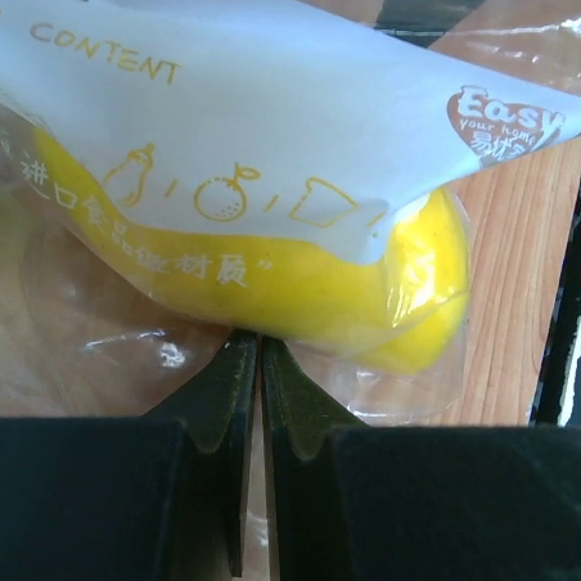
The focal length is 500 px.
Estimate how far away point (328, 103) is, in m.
0.085
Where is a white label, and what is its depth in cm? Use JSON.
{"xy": [226, 108], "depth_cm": 8.3}
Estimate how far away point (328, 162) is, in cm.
8.4
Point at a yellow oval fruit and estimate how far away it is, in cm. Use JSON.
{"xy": [388, 314], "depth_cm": 10.6}
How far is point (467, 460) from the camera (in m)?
0.033
